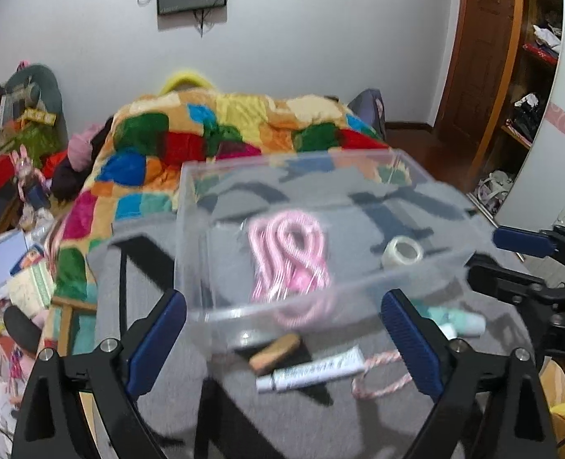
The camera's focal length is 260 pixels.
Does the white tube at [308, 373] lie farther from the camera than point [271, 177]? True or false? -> False
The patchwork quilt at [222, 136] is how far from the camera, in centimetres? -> Around 69.6 cm
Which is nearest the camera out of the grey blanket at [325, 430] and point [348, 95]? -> The grey blanket at [325, 430]
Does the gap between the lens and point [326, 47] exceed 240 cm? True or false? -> False
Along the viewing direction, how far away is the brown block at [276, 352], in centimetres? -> Around 16.3 cm
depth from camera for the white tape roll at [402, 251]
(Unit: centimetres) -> Around 23.7 cm
